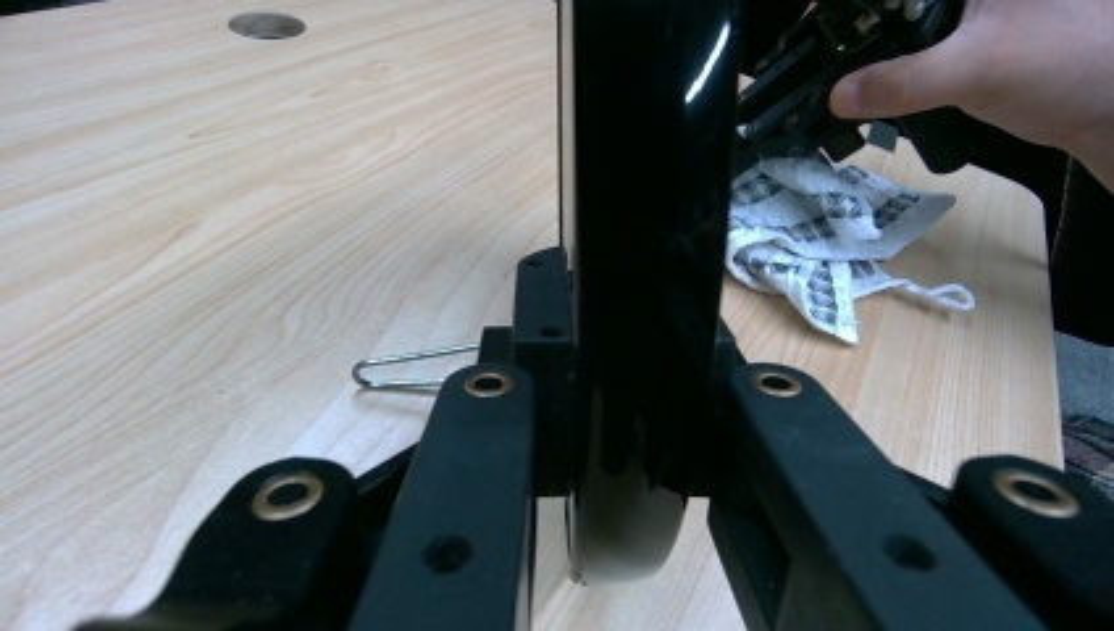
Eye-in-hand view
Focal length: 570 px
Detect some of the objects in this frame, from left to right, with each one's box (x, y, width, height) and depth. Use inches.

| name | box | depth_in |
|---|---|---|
| silver metal wire hook | [352, 342, 129, 50] | 8.1 |
| black and white cloth | [728, 155, 247, 189] | 11.7 |

